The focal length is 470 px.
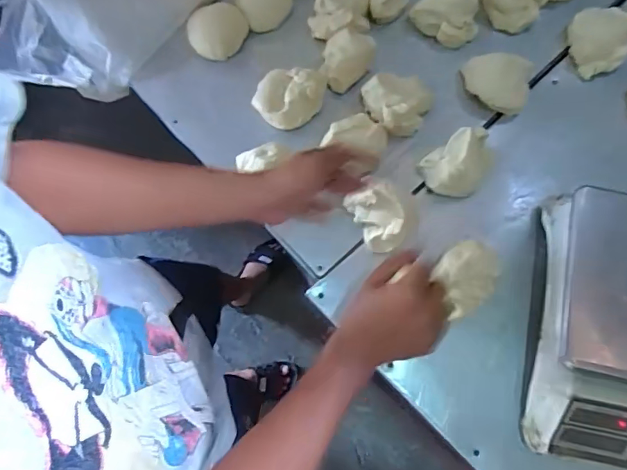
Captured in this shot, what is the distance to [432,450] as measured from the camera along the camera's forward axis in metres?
1.30

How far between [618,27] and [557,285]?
16.62 inches

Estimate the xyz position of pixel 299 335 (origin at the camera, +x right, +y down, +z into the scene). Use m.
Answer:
(-0.043, 0.303, 1.414)

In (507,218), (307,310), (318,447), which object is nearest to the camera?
(318,447)

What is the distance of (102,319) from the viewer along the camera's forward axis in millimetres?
400

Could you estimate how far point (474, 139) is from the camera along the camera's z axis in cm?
68.3

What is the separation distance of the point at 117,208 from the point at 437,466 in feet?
3.89

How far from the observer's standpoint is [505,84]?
2.233 ft

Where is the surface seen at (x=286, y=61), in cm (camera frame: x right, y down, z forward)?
(-4.5, -28.3, 76.5)

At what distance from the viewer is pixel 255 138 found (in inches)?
29.66

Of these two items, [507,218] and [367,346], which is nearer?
[367,346]

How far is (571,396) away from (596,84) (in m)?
0.48

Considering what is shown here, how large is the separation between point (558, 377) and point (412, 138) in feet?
1.26

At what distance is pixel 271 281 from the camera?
1.46m

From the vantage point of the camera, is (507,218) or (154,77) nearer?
(507,218)

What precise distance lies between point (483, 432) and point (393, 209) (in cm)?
31.3

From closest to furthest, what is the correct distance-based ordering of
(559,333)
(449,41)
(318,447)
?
1. (318,447)
2. (559,333)
3. (449,41)

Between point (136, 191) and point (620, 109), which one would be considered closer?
point (136, 191)

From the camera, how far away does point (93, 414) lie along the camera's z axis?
1.008 feet

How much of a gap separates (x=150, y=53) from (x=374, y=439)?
44.40 inches

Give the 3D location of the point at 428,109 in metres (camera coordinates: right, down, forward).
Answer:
(0.177, -0.192, 0.722)

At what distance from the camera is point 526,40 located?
753 millimetres

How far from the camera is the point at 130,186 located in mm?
451
